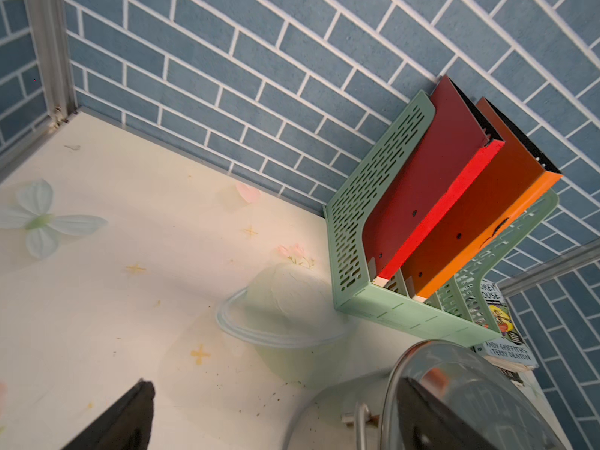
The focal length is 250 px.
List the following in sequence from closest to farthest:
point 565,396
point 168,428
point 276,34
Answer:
point 168,428
point 276,34
point 565,396

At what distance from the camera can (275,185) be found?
1.894 feet

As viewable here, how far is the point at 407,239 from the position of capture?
0.36 meters

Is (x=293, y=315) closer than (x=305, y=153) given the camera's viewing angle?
Yes

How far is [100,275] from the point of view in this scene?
0.29 metres

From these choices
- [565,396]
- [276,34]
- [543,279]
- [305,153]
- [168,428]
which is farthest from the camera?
[543,279]

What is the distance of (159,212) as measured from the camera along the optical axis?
0.38 m

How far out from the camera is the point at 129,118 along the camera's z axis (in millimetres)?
466

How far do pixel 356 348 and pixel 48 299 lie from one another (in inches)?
16.90

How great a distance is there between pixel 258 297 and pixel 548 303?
824mm

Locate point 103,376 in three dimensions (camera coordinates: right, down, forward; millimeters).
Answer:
(-206, 148, 236)

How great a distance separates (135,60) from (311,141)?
325mm

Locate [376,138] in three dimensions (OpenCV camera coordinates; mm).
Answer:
(144, -153, 512)

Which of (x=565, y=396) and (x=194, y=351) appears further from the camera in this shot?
(x=565, y=396)

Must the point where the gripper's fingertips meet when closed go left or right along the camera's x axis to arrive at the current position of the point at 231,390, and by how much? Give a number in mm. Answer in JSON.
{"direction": "left", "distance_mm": 75}

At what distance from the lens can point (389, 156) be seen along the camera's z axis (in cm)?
46.6

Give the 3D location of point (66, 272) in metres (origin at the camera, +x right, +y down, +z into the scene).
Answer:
(-0.280, 0.053, 0.272)

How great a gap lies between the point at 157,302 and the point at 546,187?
18.19 inches

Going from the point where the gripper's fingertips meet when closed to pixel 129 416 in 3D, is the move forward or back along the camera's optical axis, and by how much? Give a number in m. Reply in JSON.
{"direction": "back", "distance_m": 0.023}

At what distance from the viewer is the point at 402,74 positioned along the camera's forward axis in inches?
17.26

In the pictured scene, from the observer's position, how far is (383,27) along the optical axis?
15.62 inches

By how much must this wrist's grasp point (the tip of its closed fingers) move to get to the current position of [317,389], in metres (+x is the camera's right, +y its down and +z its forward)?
(0.033, 0.161, 0.255)

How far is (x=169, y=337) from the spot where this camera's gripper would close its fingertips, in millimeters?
260

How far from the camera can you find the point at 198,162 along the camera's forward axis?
1.592 feet

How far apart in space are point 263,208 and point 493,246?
500 mm

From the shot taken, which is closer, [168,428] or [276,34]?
[168,428]

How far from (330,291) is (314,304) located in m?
0.05
